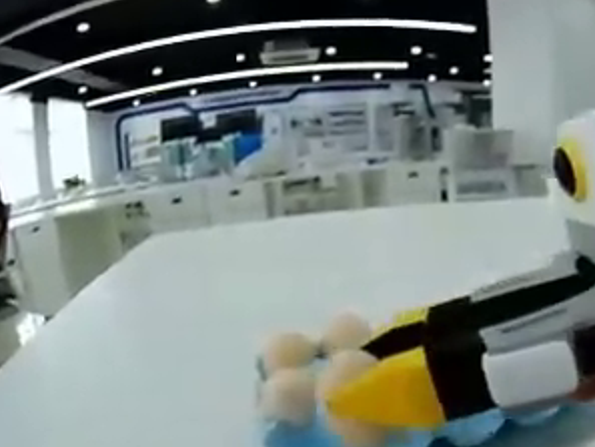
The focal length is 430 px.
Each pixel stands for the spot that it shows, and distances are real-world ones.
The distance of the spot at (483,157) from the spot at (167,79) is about 5206mm.
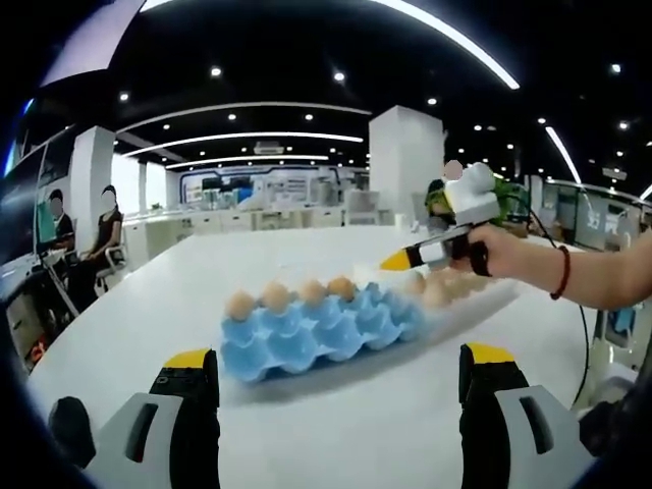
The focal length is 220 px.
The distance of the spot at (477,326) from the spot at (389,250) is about 467mm.
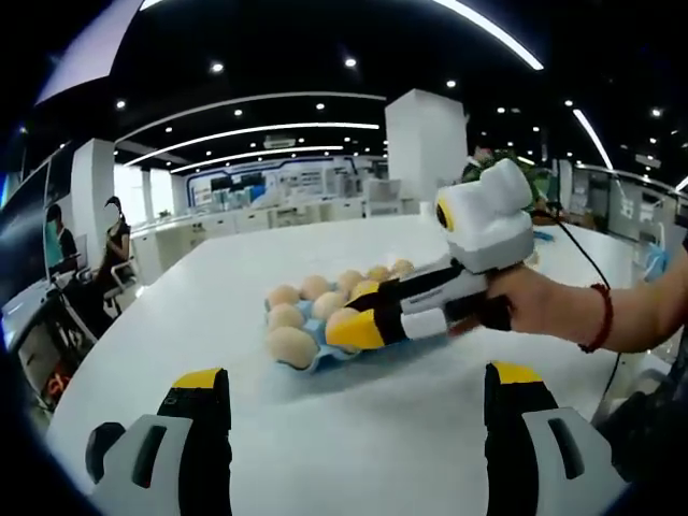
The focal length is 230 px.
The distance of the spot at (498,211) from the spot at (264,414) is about 247mm.
